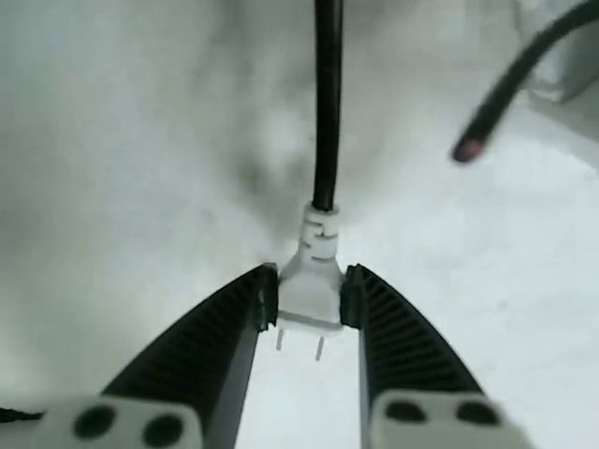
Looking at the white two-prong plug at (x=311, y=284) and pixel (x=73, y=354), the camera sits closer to the white two-prong plug at (x=311, y=284).
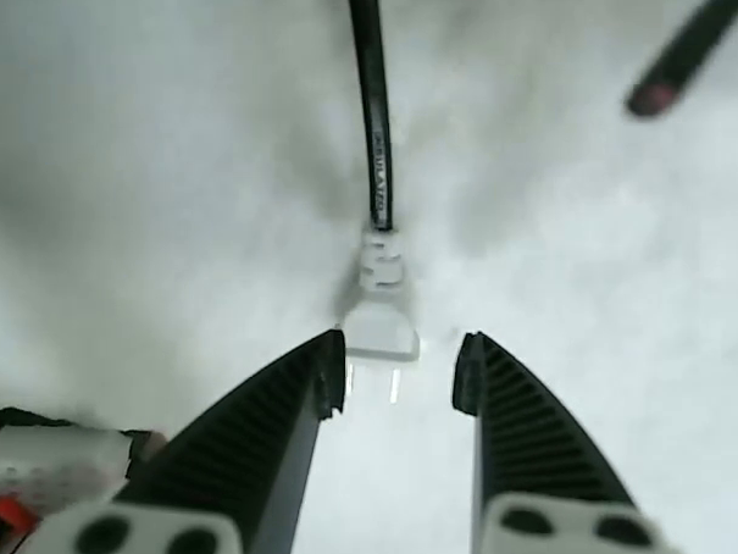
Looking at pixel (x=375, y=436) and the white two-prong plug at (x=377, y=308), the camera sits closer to the white two-prong plug at (x=377, y=308).
